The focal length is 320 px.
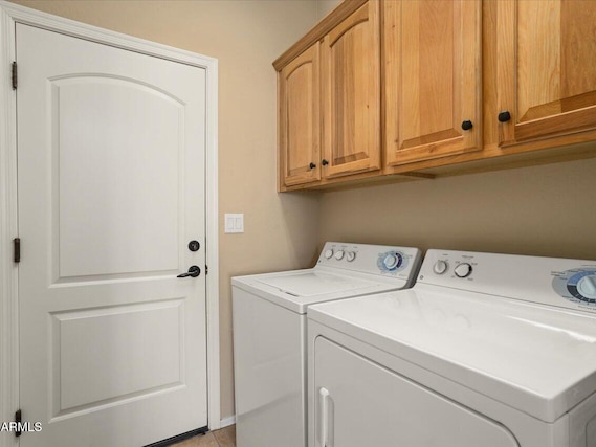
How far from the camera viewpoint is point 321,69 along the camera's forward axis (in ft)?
5.48

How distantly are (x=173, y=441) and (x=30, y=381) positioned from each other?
0.77m

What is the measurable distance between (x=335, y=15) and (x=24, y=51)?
4.71 ft

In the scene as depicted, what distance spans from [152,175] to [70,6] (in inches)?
33.7

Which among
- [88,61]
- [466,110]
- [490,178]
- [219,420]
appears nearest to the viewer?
[466,110]

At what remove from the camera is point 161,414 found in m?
1.73

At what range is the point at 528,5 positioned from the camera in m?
0.88

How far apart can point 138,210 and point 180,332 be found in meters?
0.71

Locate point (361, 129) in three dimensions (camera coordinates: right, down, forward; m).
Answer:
(0.29, -0.42, 1.42)

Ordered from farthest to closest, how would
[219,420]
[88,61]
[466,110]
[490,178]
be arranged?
[219,420] → [88,61] → [490,178] → [466,110]

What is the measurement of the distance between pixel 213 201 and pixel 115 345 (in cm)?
90

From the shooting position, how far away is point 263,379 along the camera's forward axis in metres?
1.36

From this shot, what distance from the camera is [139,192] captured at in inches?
66.0

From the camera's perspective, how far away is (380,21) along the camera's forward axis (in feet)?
4.33

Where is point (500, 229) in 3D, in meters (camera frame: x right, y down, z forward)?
(0.83, 0.03, 1.28)

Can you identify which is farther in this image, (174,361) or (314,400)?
(174,361)

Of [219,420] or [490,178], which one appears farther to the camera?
[219,420]

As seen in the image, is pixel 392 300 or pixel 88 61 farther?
pixel 88 61

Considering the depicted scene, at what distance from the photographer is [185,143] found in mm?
1800

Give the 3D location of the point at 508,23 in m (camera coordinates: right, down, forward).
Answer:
(0.62, -0.59, 0.92)

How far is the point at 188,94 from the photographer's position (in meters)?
1.80

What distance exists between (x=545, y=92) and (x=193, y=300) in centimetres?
179

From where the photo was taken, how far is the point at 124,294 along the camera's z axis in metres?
1.64
